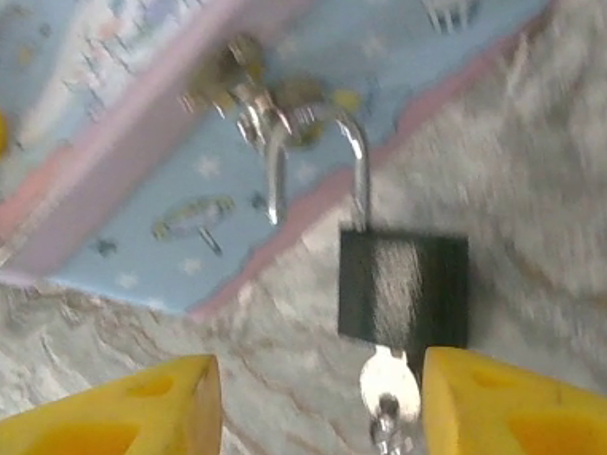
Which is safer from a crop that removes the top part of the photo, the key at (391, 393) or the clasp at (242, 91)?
the key
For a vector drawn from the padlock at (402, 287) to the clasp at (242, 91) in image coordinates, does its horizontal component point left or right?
left
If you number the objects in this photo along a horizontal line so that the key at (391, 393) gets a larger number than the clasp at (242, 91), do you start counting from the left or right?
left
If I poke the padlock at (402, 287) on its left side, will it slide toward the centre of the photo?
no
